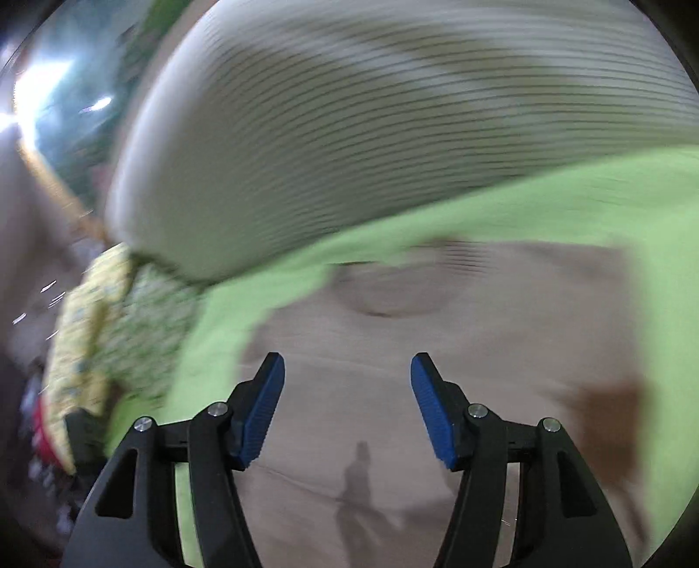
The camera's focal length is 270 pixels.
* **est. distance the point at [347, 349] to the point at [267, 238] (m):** 0.190
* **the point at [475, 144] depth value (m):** 0.193
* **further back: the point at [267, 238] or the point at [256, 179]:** point at [267, 238]
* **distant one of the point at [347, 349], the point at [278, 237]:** point at [278, 237]
